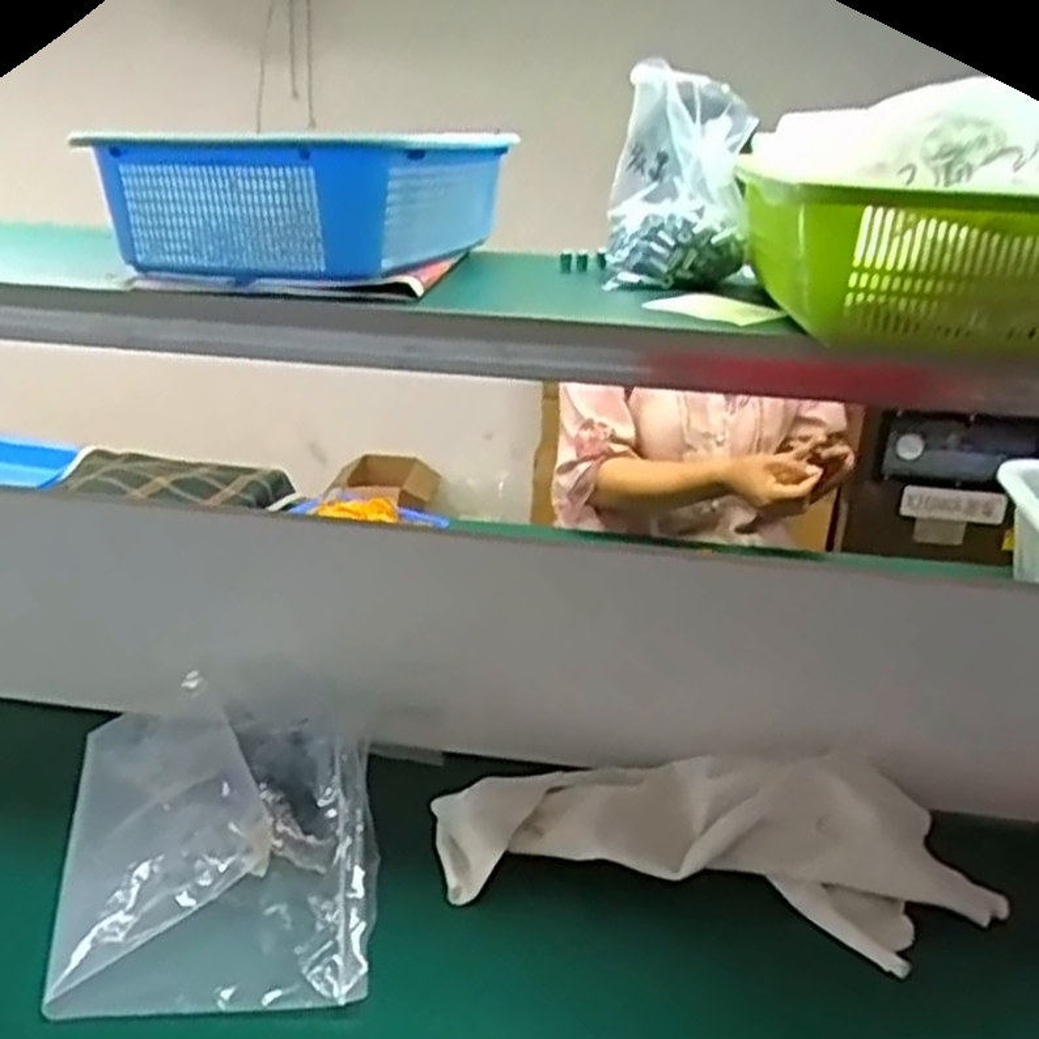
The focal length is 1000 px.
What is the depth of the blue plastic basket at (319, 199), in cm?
72.7
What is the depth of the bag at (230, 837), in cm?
79.1
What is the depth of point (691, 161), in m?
0.695
